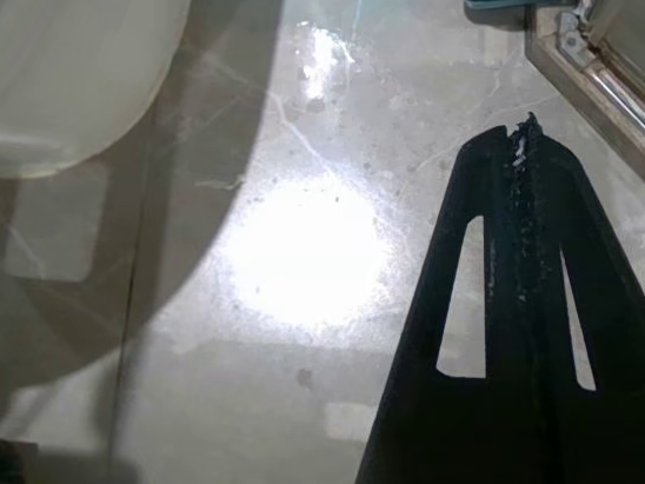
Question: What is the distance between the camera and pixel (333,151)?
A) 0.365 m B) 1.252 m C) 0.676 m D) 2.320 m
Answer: C

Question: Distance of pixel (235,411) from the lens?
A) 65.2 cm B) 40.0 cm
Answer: A

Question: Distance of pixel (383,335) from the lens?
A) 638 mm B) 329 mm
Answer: A

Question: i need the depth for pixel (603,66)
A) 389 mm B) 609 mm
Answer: B

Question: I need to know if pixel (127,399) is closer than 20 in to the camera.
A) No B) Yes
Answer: A

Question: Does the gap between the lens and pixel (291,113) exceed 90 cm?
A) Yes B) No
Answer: B

